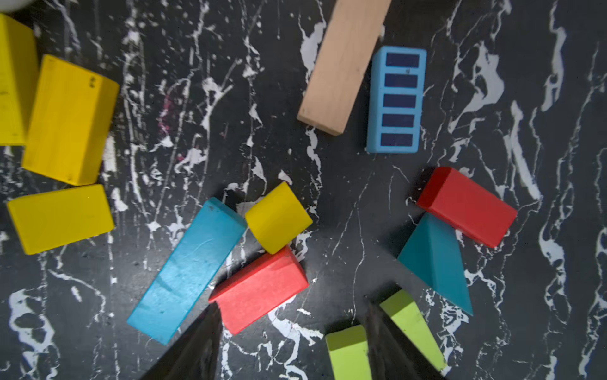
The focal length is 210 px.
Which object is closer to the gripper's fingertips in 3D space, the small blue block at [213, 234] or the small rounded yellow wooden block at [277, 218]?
The small rounded yellow wooden block
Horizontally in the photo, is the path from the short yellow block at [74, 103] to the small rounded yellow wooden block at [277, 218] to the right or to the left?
Right
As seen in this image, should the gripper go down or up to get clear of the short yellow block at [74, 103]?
Down
